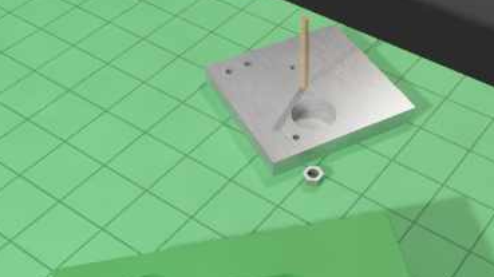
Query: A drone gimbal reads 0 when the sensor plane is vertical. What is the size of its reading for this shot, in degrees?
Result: About 44°.
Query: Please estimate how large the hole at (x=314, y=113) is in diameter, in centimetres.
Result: About 3.4 centimeters.
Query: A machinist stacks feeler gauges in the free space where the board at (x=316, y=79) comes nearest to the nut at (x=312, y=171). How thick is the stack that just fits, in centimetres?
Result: About 0.9 centimeters.
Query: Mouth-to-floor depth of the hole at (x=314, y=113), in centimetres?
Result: About 1.2 centimeters.
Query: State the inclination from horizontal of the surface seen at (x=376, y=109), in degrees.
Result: About 0°.
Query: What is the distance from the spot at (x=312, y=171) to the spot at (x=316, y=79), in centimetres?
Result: About 8.9 centimeters.
